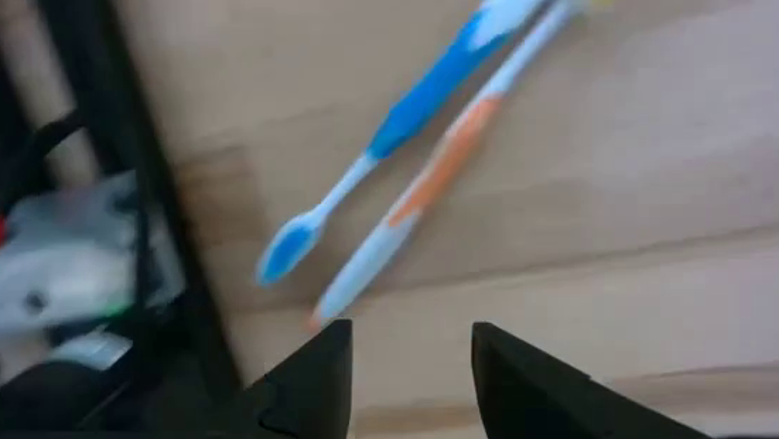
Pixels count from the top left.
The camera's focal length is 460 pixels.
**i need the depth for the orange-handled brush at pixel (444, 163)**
17.0 cm

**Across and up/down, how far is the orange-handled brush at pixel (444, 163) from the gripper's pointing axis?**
1.7 cm right, 3.1 cm up

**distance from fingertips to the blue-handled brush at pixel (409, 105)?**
8.8 cm

